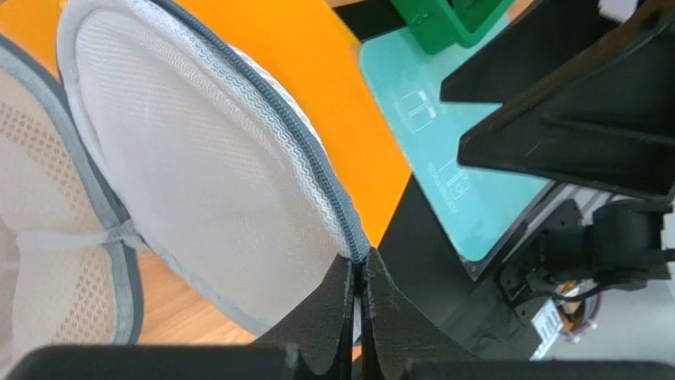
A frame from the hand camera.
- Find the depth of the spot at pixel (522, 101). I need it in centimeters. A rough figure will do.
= 18
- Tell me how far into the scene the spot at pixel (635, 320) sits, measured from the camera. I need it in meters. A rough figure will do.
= 0.66
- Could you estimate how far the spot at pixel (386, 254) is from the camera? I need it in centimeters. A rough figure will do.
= 44
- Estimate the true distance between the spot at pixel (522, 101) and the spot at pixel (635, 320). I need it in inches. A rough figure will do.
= 25
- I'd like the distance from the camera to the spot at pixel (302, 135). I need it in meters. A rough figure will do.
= 0.13
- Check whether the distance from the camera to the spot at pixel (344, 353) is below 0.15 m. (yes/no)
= Yes.
